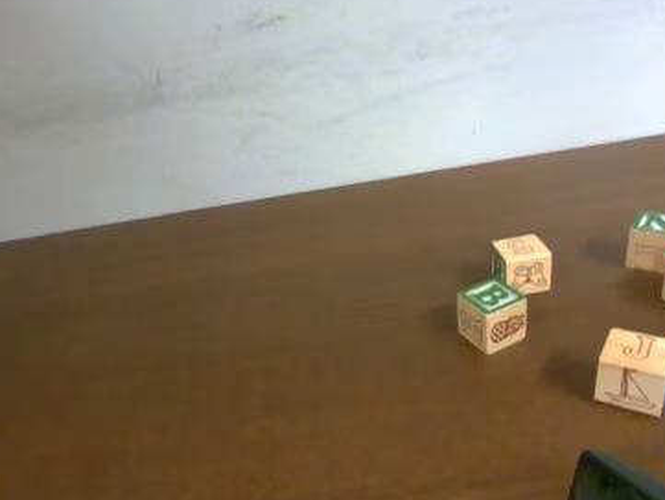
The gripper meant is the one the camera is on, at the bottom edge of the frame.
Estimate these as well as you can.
How much farther forward along the gripper's axis is the pale outlined cube @ x=490, y=305 than the fingertips (metres)? Round it. Answer: 0.24 m
How much farther forward along the gripper's axis is the pale block @ x=634, y=377 than the fingertips (metres)? Round it. Answer: 0.17 m
How far is the pale outlined cube @ x=490, y=305 laterally from where the fingertips are (metres)? Round it. Answer: 0.13 m right
Relative to my fingertips, how far to the side is the pale block @ x=634, y=377 (metres)? Round it. Answer: 0.18 m right
